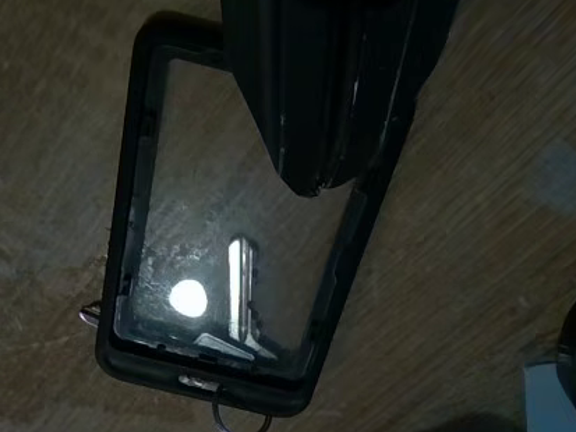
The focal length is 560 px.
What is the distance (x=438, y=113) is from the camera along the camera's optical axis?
0.13 m

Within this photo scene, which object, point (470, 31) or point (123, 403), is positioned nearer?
point (470, 31)

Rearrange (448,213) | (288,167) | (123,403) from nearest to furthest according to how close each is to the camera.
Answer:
(288,167) < (448,213) < (123,403)

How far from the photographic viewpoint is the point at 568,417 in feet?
0.57

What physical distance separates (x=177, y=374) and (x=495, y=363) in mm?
98

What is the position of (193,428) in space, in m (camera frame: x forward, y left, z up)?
(0.185, 0.033, -0.074)

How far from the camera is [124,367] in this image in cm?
16.3

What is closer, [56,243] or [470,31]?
[470,31]

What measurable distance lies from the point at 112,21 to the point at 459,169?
9.0 centimetres

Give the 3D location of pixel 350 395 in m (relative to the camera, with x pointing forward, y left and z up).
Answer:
(0.176, -0.020, -0.058)

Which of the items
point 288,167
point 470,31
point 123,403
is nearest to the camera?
point 288,167

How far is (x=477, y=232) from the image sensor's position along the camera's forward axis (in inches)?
5.81

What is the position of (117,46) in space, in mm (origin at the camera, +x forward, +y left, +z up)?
(128, 39, 39)

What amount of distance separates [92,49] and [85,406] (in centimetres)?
11.9

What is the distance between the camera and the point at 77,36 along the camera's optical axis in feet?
0.42

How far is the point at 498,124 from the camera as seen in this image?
0.441ft

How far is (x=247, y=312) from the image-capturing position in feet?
0.53

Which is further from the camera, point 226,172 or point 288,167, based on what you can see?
point 226,172

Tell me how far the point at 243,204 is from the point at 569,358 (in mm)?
102

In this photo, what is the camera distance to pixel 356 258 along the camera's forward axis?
0.491 feet

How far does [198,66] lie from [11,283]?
0.09m

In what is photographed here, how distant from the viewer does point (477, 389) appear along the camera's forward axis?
6.81 inches
